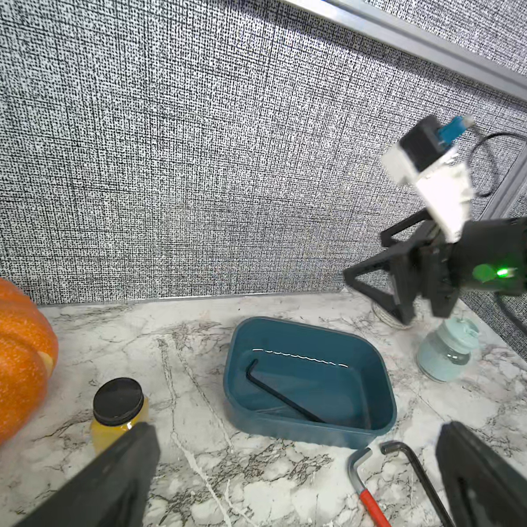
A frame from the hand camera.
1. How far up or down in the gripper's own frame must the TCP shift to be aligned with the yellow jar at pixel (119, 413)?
154 mm down
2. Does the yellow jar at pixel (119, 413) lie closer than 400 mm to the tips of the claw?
yes
